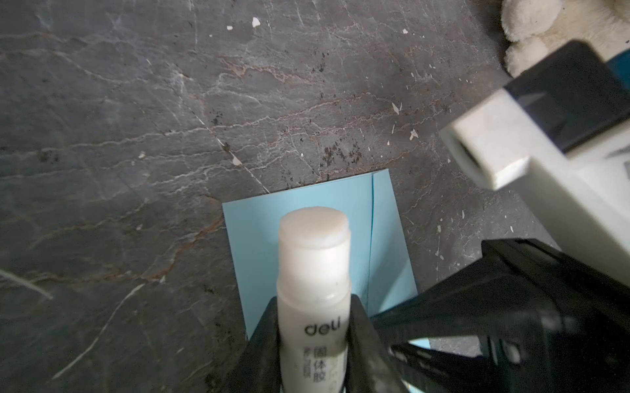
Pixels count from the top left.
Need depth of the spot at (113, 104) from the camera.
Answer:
9.0 cm.
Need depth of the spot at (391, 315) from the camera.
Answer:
11.4 cm.
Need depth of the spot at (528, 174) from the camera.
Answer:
8.3 cm.
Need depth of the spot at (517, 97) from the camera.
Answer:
7.8 cm.
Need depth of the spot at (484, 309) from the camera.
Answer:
8.7 cm.
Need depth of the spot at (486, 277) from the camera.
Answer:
10.1 cm.
